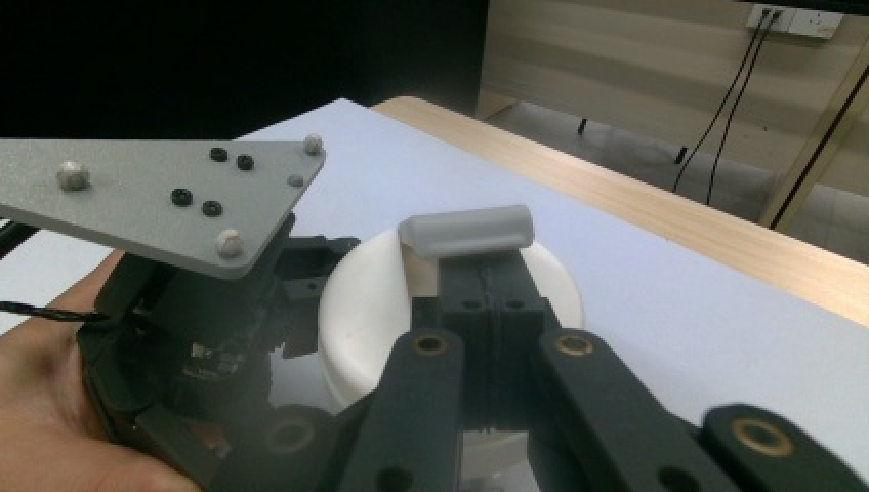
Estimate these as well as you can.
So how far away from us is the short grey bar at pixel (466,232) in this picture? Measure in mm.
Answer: 97 millimeters
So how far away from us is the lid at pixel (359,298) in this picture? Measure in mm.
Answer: 130 millimeters
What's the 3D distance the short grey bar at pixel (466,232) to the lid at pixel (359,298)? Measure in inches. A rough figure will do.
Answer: 2 inches
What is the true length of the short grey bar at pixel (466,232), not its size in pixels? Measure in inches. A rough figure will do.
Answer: 1 inch
